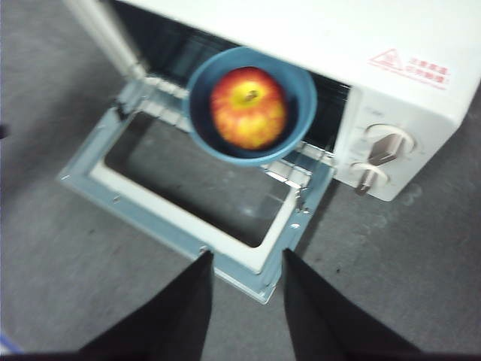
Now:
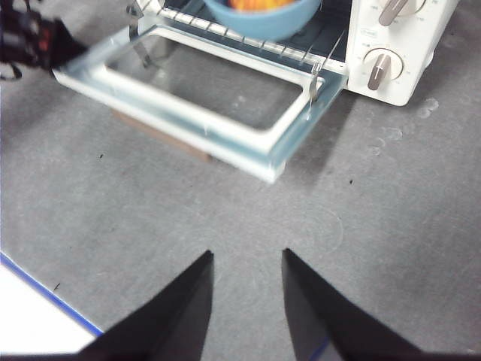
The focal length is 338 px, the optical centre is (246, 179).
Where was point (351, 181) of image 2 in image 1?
[338, 270]
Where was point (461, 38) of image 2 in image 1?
hidden
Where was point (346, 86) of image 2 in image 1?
[335, 175]
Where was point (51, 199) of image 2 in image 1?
[44, 278]
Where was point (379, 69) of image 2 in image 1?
[366, 186]
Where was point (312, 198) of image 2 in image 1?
hidden
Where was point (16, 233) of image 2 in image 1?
[11, 313]
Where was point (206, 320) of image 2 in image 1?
on the gripper
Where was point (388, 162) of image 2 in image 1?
[372, 251]
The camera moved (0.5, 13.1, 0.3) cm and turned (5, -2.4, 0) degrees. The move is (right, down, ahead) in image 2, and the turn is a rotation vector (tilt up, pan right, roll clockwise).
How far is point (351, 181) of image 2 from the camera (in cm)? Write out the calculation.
In image 1: (338, 270)
Lens distortion: small
With the camera's turn undone = (338, 270) rotated by (-5, 2.4, 0) degrees = (356, 304)
Parallax in y = 304 - 181 = 123 px
Pixels from centre = 304 - 179 = 125 px
Depth = (focal length * move down - pixels from centre * move ahead) / parallax = (338 * 13.1 - 125 * 0.3) / 123 = (4427.8 - 37.5) / 123 = 4390.3 / 123 = 35.7 cm
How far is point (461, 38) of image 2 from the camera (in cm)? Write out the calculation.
In image 1: hidden, so can't triangulate
Estimated depth: about 41.3 cm
